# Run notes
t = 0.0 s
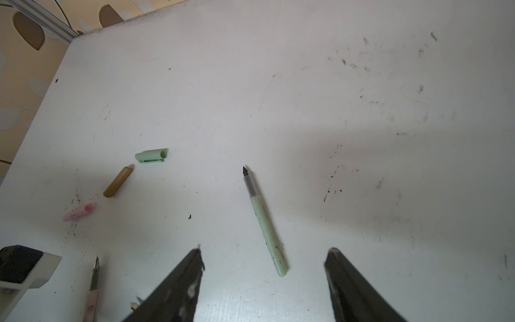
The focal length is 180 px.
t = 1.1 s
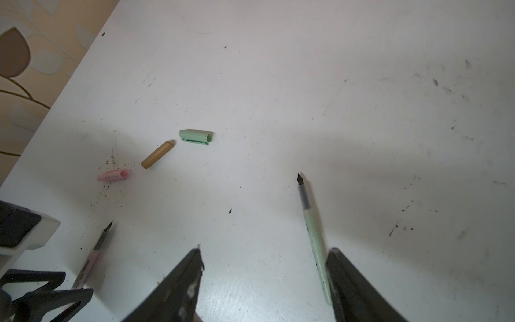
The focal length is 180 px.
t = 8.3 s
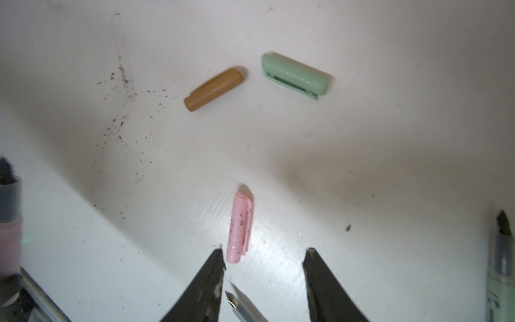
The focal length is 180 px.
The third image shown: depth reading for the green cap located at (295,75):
0.144 m
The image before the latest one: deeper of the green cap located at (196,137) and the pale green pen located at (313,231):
The green cap
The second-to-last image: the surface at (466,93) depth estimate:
0.197 m
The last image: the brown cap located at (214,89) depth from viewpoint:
0.159 m
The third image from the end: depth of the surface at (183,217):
0.251 m
